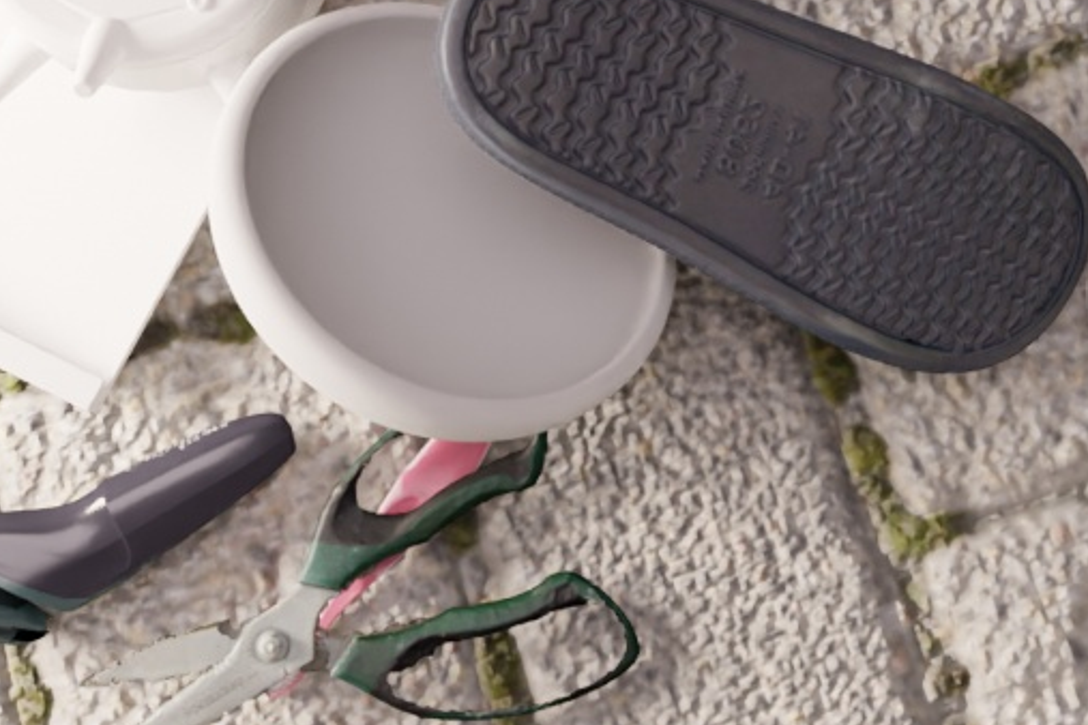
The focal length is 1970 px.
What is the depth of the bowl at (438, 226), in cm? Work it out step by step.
Opposite edges: (252, 60), (580, 415)
Actual span ≈ 17.9 cm
Apparent span = √((580 − 252)² + (415 − 60)²) = 483 px
Depth = focal length × actual span / apparent span = 1970 × 17.9 / 483 = 73.0 cm
